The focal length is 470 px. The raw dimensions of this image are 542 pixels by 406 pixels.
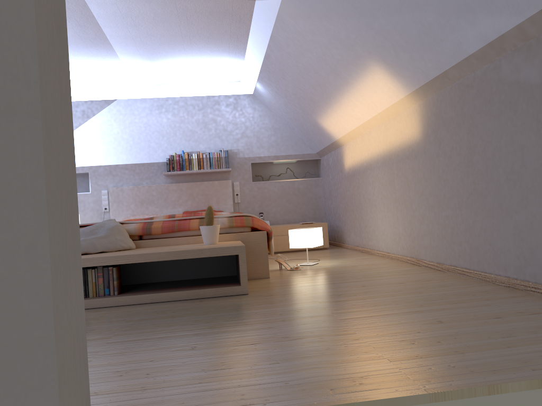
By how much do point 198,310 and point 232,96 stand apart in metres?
4.61

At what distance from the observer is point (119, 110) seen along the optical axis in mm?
6440

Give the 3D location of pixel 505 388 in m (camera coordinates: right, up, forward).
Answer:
(0.62, -0.49, 1.24)

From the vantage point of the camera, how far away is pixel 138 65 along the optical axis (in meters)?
5.63

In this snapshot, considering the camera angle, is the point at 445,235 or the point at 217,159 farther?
the point at 217,159

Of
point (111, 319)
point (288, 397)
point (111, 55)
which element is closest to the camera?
point (288, 397)

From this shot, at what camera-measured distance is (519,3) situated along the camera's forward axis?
2148 mm

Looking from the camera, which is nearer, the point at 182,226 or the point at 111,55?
the point at 182,226

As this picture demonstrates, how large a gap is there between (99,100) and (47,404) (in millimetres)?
6091

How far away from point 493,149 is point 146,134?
4.90 m

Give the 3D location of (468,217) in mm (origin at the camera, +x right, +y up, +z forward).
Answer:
(1235, -91, 2931)

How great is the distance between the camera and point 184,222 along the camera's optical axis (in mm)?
3641

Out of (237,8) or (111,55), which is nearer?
(237,8)

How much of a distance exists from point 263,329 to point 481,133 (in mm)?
1733

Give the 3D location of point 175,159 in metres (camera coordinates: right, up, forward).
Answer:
(-1.29, 0.59, 6.34)

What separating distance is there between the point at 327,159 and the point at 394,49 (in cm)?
324

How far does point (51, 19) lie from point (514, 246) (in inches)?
94.2

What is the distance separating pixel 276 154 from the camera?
21.9 ft

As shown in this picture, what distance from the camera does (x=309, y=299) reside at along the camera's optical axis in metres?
2.61

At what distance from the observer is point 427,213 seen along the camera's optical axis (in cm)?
349

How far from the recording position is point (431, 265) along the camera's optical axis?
3446 mm

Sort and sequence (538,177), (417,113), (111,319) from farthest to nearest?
(417,113), (111,319), (538,177)

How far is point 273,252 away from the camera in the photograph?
3.68 metres
